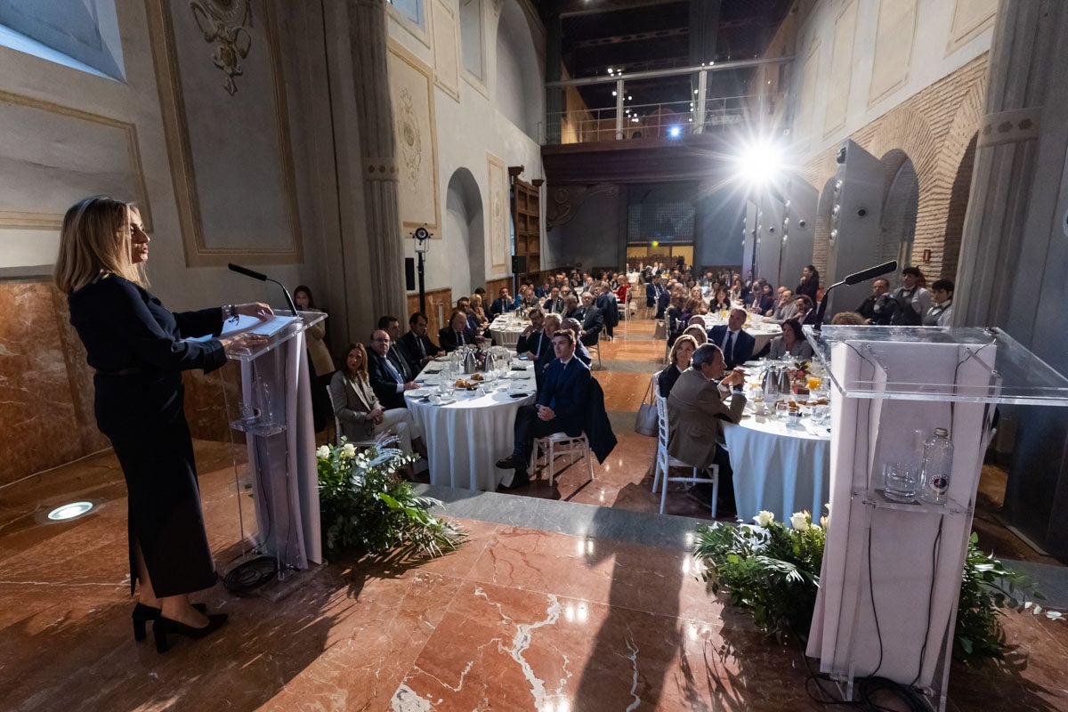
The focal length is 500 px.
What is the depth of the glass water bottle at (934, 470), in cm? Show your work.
Edge pixels: (941, 427), (932, 504)
Actual size ~ 23.9 cm
Size in pixels = sqrt((941 - 932)**2 + (504 - 427)**2) = 78 px
Distance = focal length * actual size / size in pixels = 500 * 23.9 / 78 = 153.2 cm
